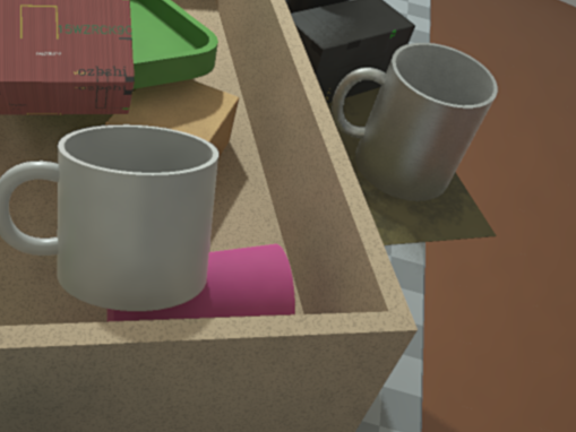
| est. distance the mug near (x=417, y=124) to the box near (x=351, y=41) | 13.0 cm |
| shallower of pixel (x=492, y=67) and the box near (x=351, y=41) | The box near (x=351, y=41) |
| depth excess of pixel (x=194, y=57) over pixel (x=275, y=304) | 13.4 cm |
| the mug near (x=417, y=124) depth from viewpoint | 61.1 cm |
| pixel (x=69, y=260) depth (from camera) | 39.9 cm |
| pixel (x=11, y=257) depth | 52.0 cm |
